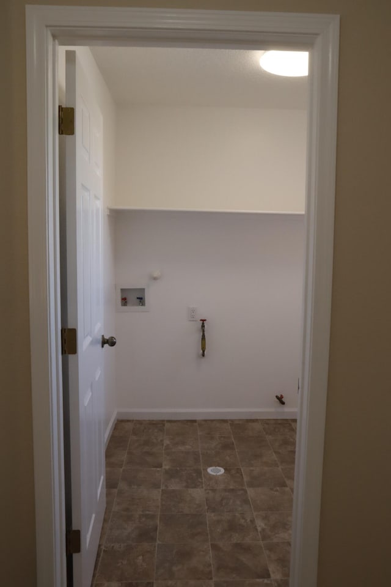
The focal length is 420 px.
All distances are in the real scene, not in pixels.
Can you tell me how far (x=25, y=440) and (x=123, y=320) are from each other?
2.31m

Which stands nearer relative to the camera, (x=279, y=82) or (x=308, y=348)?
(x=308, y=348)

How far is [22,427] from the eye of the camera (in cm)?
139

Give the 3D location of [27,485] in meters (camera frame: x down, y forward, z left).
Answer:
(0.65, 1.41, 0.57)

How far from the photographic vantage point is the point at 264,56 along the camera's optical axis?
2.52 m

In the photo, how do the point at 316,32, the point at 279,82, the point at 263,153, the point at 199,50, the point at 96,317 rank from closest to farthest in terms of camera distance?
1. the point at 316,32
2. the point at 96,317
3. the point at 199,50
4. the point at 279,82
5. the point at 263,153

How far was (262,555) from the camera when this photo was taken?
2.12 metres

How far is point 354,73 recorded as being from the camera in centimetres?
136

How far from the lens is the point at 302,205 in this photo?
12.1 ft

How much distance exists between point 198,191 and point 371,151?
235cm

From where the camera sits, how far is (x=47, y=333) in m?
1.36

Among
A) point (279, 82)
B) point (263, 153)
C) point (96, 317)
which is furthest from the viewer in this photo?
point (263, 153)

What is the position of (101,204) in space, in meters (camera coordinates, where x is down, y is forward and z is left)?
(-0.48, 2.25, 0.50)

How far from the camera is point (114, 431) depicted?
11.6ft

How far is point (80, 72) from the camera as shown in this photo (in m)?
1.61

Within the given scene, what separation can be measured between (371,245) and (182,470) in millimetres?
2180

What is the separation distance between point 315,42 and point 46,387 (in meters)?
1.43

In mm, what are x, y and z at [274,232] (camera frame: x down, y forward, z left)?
(-539, 3703, -696)

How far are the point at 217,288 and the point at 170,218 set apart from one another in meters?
0.74

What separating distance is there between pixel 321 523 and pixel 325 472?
7.2 inches

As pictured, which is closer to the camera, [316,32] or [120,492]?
[316,32]

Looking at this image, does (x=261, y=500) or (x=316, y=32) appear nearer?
(x=316, y=32)

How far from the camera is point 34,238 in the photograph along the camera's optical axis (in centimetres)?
133
